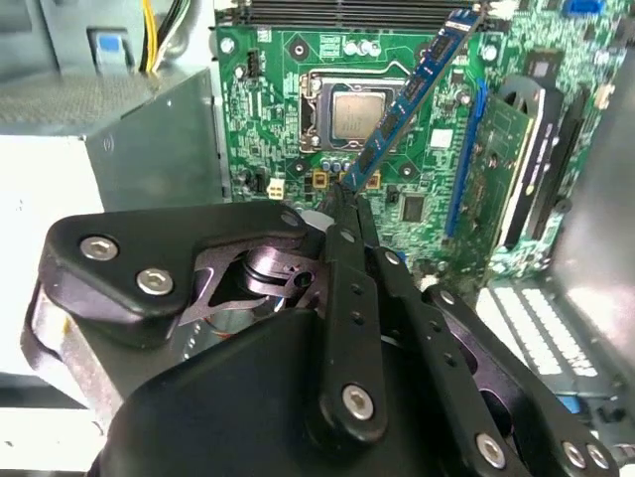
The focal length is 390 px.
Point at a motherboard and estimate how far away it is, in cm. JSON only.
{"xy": [279, 110], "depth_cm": 25.5}
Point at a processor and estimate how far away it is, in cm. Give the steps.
Position in the image: (359, 113)
Opposite edges: (356, 140), (359, 91)
Apparent size = √((359 − 356)² + (140 − 91)²) = 49 px
Physical size ≈ 3.0 cm
Distance = focal length × physical size / apparent size = 390 × 3.0 / 49 = 23.9 cm
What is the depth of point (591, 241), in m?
0.260
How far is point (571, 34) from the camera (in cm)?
22.5
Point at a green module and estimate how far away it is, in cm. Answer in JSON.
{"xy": [508, 160], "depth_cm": 20.2}
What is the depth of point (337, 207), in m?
0.153
